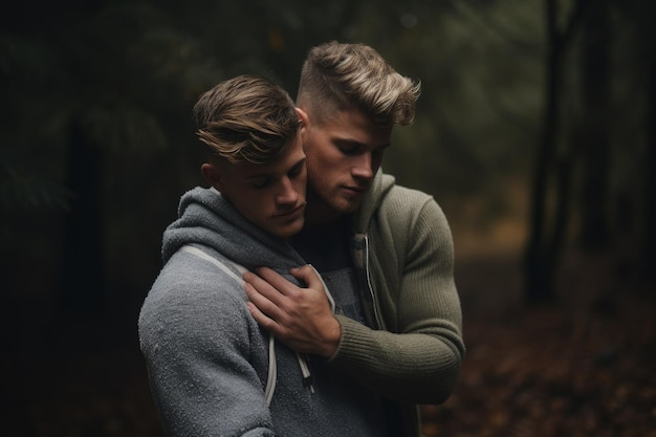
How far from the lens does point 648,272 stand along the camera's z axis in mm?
8148

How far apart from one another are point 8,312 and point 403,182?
5.48 metres

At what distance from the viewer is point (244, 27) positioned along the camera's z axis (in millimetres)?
6402

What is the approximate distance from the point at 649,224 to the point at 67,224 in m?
6.36

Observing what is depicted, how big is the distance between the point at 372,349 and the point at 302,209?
1.59 ft

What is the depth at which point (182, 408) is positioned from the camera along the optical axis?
6.81ft

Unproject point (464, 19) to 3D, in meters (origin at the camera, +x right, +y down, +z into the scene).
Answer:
(1.58, -2.30, 9.06)

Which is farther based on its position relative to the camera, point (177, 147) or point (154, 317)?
point (177, 147)

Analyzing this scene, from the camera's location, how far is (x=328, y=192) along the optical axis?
8.68 ft

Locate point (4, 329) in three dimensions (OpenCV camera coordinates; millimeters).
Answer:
(-3488, 1199, 8469)

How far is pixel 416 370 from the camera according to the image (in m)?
2.49

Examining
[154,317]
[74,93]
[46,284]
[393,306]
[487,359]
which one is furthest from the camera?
[46,284]

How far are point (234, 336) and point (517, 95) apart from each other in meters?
11.7

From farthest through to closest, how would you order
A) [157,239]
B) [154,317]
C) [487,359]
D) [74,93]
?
[157,239]
[487,359]
[74,93]
[154,317]

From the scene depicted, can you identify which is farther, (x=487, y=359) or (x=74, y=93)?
(x=487, y=359)

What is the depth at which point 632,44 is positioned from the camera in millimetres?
8633

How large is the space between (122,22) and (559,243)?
533 cm

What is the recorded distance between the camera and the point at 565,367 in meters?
6.62

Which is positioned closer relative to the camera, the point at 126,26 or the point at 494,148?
the point at 126,26

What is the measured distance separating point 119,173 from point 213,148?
7765mm

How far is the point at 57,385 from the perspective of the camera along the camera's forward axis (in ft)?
23.5

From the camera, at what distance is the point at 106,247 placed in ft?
32.0

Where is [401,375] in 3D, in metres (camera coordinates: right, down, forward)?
(0.23, 0.49, 2.47)
